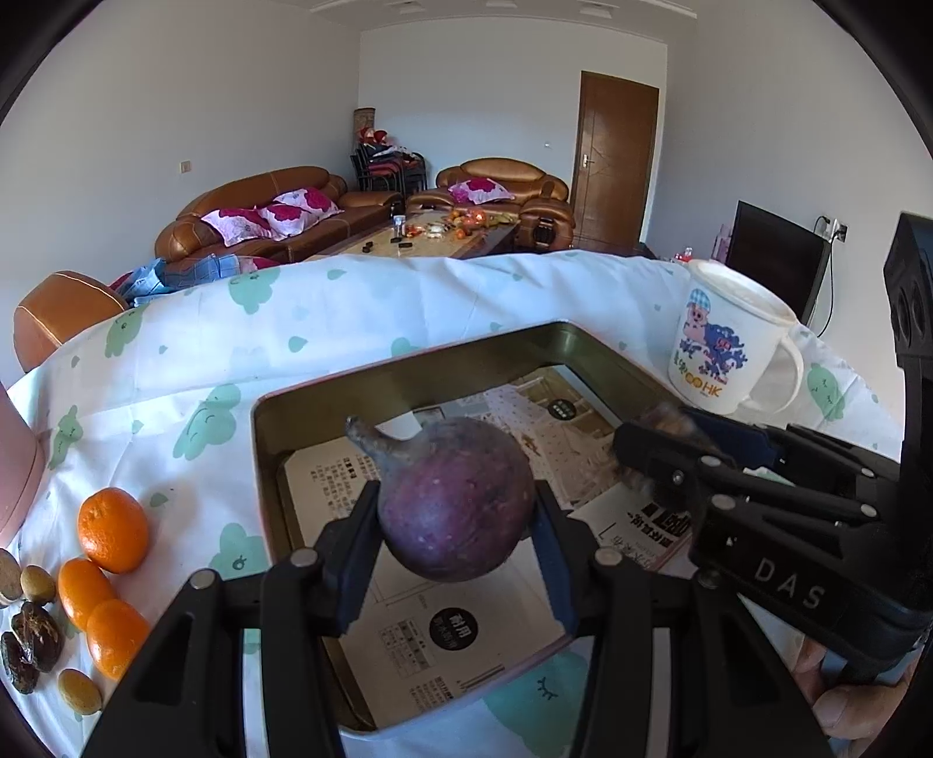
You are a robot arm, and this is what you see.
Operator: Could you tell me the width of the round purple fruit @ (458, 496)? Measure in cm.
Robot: 4.3 cm
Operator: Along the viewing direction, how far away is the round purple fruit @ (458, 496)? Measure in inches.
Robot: 3.3 in
